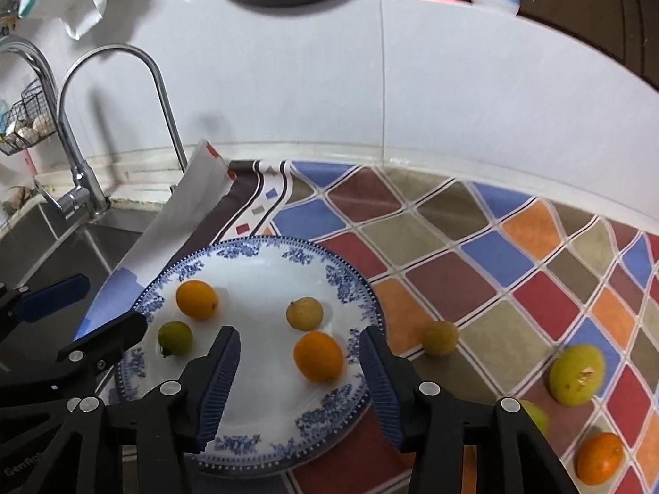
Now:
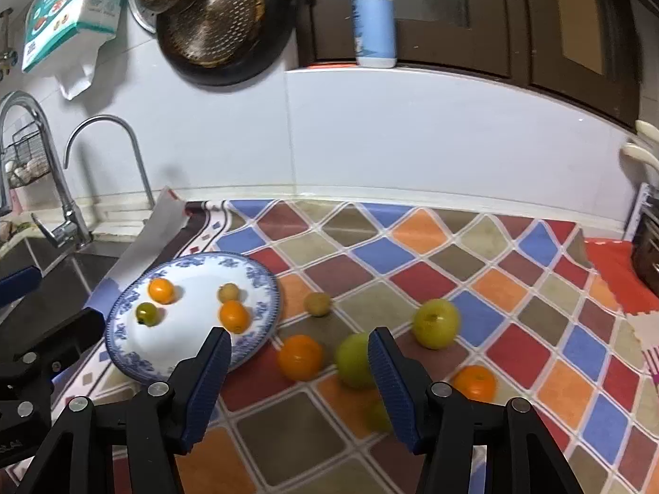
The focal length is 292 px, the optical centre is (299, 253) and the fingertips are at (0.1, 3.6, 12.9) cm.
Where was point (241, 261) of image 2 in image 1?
[316, 254]
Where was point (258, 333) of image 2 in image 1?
[357, 390]
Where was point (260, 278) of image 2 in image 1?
[350, 286]
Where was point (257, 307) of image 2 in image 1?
[351, 338]
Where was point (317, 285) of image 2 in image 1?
[428, 301]
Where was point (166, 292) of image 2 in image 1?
[204, 302]
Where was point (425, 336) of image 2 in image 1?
[571, 395]
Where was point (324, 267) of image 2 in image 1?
[433, 272]
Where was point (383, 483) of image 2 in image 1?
out of view
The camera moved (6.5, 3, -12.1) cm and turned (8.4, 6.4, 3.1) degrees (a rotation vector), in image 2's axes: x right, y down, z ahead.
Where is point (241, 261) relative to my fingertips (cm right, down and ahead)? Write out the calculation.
Match in image 1: (316, 254)
Lens distortion: small
Without the rotation = (316, 254) rotated by (-8.4, -6.4, -3.1) degrees = (285, 297)
Disparity in x = 285 − 241 = 44 px
Pixels from centre = 285 − 299 = -14 px
Depth = (focal length × move right − pixels from centre × move ahead) ÷ disparity = (292 × 6.5 − (-14) × (-12.1)) ÷ 44 = (1898 − 169.4) ÷ 44 = 1728.6 ÷ 44 = 39.3 cm
Right of the camera ≈ -8.0 cm
Down from the camera ≈ 1.0 cm
From the fingertips = (right, down, depth) − fingertips = (-8.0, 1.0, 39.3) − (0.1, 3.6, 12.9) = (-8.1, -2.6, 26.4) cm
Between the fingers? no
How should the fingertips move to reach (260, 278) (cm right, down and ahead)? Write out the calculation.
Match in image 1: (350, 286)
Lens distortion: small
Without the rotation = (350, 286) rotated by (-8.4, -6.4, -3.1) degrees = (321, 328)
Disparity in x = 321 − 260 = 61 px
Pixels from centre = 321 − 299 = 22 px
Depth = (focal length × move right − pixels from centre × move ahead) ÷ disparity = (292 × 6.5 − 22 × (-12.1)) ÷ 61 = (1898 − (-266.2)) ÷ 61 = 2164.2 ÷ 61 = 35.5 cm
Right of the camera = (x − centre x) × depth ÷ focal length = (260 − 299) × 35.5 ÷ 292 = -4.7 cm
Down from the camera = (y − centre y) × depth ÷ focal length = (278 − 253) × 35.5 ÷ 292 = 3.0 cm
From the fingertips = (right, down, depth) − fingertips = (-4.7, 3.0, 35.5) − (0.1, 3.6, 12.9) = (-4.8, -0.6, 22.6) cm
Between the fingers? no
